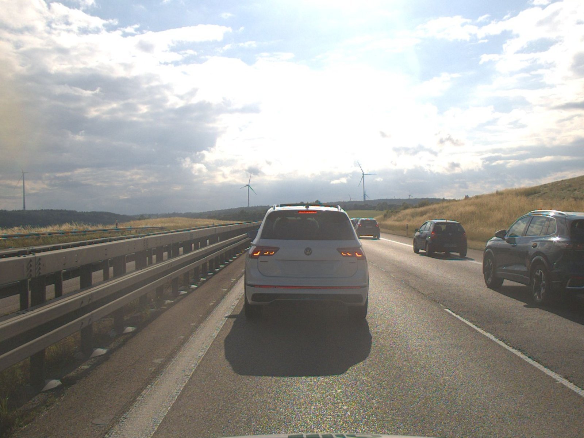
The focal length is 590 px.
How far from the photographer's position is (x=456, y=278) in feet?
47.5

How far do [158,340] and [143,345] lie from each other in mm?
247

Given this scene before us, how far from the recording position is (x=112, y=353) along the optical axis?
713 cm

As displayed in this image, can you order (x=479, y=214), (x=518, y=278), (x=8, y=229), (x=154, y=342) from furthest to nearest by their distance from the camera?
1. (x=479, y=214)
2. (x=8, y=229)
3. (x=518, y=278)
4. (x=154, y=342)

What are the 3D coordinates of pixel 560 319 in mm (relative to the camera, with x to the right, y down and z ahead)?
(4015, 1441, 8747)

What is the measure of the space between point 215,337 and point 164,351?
892 mm

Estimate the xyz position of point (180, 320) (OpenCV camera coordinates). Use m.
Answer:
(-1.63, 1.41, 8.66)

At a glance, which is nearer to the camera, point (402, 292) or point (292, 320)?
point (292, 320)

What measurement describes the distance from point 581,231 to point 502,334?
9.96 feet

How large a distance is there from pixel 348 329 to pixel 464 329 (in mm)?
1587

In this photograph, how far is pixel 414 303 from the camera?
1044 centimetres

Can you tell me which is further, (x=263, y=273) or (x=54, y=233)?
(x=54, y=233)

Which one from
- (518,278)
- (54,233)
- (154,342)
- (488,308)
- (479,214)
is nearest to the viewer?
(154,342)

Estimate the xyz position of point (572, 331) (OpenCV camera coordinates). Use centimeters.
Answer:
(379, 145, 790)

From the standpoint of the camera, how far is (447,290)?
1231 cm

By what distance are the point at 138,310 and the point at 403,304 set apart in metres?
4.63

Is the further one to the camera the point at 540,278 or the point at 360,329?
the point at 540,278

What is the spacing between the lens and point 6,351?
423cm

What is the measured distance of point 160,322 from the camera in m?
8.85

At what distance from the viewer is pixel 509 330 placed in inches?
312

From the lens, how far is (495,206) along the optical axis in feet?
214

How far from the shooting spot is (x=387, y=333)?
7.66 meters

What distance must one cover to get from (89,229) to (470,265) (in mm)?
35328
